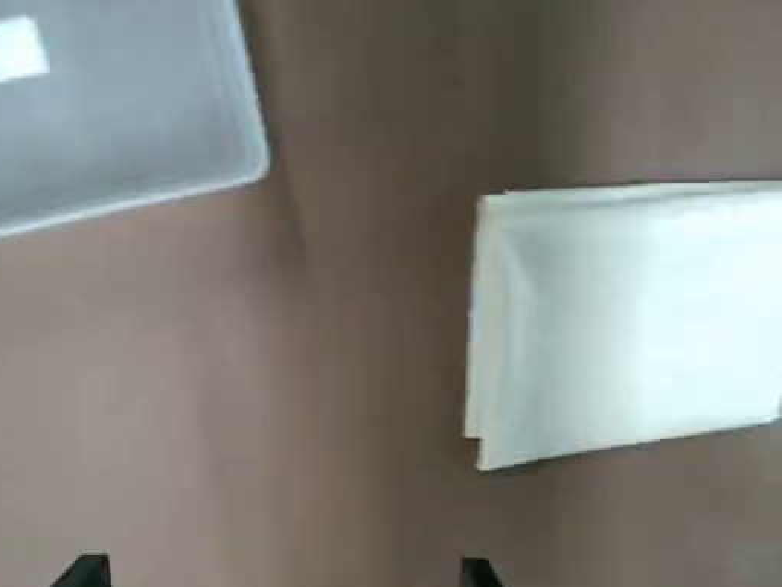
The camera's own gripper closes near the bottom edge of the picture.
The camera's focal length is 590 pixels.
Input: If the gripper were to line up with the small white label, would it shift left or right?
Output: left
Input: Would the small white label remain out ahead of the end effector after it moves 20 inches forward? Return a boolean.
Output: False
